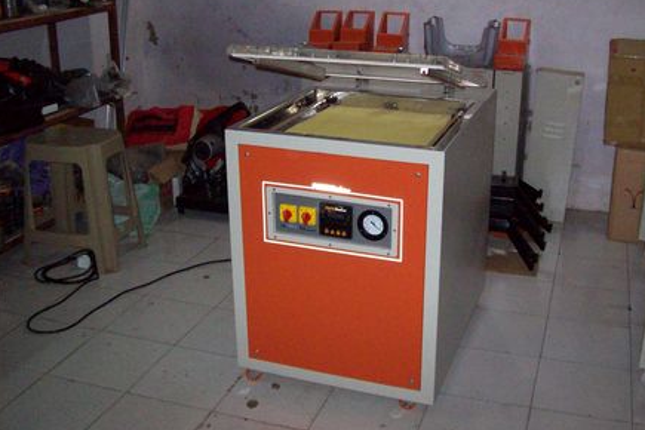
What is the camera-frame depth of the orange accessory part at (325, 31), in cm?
361.9
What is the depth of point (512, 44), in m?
3.310
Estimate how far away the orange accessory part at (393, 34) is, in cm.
352.7
